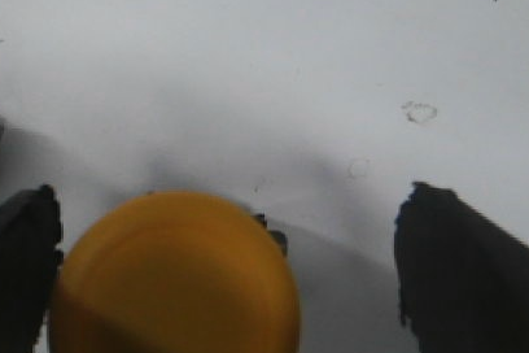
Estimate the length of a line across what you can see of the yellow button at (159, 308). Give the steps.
Actual size ≈ 3.9 cm
Edges: (51, 308), (298, 308)
Size in the image = 298 - 51 = 247 px
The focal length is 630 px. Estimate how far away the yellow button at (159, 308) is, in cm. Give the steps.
Depth = focal length · actual size / size in the image = 630 · 3.9 / 247 = 9.9 cm
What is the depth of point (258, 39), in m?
0.18
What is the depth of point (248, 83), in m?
0.18
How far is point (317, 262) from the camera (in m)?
0.17
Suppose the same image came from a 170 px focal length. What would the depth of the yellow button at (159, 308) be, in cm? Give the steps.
Depth = focal length · actual size / size in the image = 170 · 3.9 / 247 = 2.7 cm
